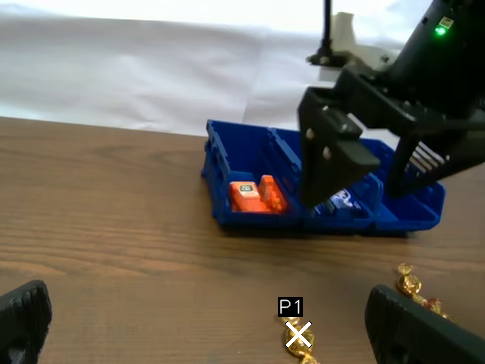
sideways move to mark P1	Right by 0.075 metres.
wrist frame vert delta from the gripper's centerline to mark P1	Down by 0.166 metres.
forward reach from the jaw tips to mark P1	0.126 metres.
